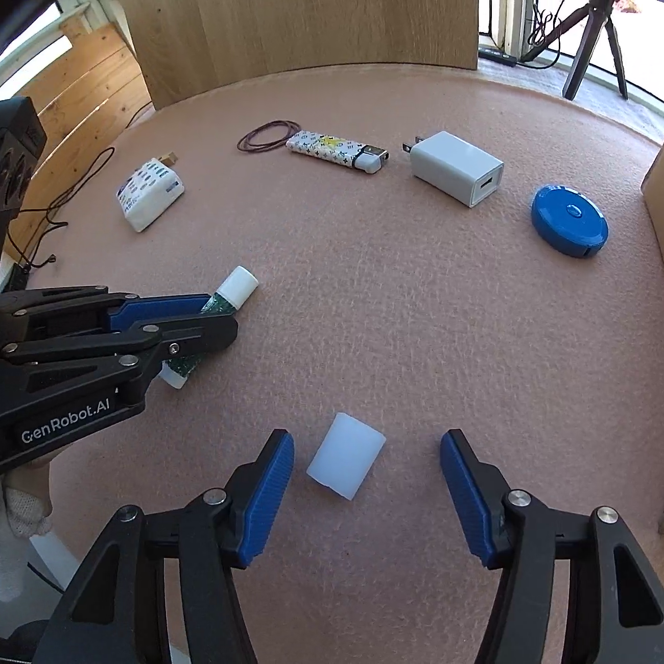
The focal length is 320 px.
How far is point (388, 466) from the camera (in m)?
0.122
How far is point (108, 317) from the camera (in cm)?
11.0
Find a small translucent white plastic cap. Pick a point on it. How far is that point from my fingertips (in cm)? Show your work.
Where the fingertips would meet: pixel (368, 441), depth ≈ 12.9 cm
Small translucent white plastic cap: pixel (351, 446), depth ≈ 11.7 cm
Forward = object depth - fingertip depth = 11.7 - 12.9 = -1.2 cm
Right of the fingertips ≈ -0.6 cm
Down from the fingertips ≈ -0.2 cm
Distance = √(forward² + right² + down²) = √((-1.2)² + (-0.6)² + (-0.2)²) = 1.4 cm
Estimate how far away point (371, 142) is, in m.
0.194
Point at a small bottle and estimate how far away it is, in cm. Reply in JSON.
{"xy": [240, 282], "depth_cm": 14.7}
